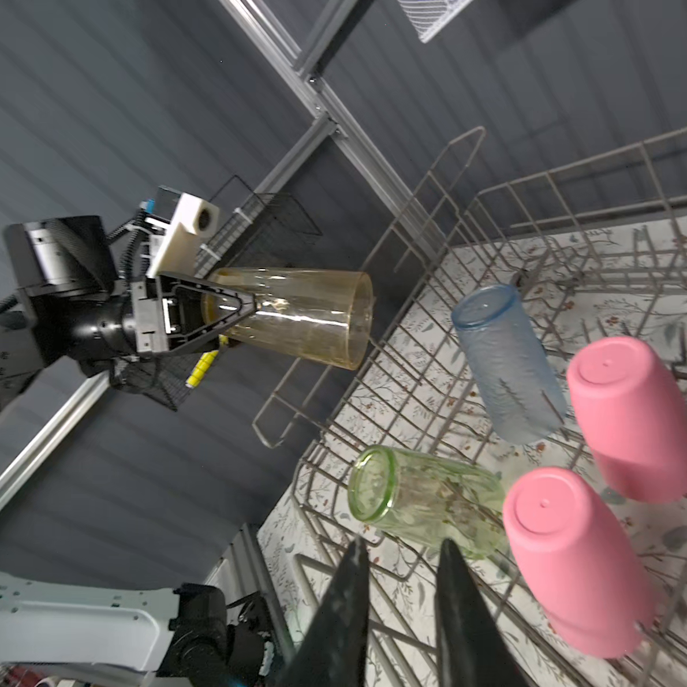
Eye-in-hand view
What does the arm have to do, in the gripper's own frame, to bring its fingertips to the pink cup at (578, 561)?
Right 10.8 centimetres, down 12.9 centimetres, forward 8.8 centimetres
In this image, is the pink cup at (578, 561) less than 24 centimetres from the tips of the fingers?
Yep
